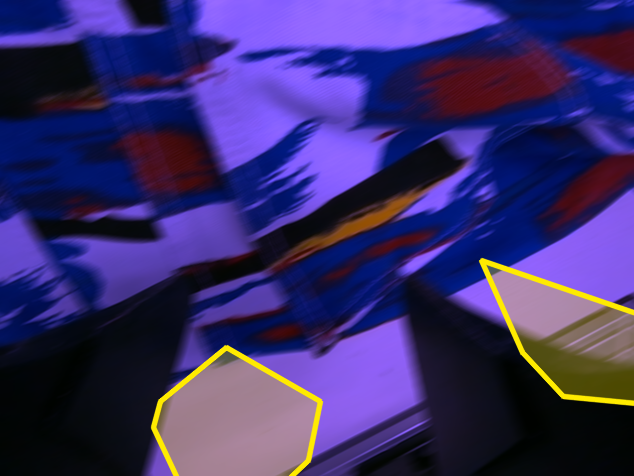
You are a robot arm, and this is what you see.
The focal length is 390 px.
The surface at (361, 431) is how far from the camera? 11.2 in
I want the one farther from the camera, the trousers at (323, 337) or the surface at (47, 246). the trousers at (323, 337)
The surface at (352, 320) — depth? 7.3 in
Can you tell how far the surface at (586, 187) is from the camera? 7.6 in
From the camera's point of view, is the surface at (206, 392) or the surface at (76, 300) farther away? the surface at (206, 392)
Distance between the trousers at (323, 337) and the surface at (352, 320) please 0.6 in
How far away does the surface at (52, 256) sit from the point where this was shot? 5.5 in
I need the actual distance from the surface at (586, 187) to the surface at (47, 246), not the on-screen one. 9.1 in
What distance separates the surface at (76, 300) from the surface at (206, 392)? 4.4 in
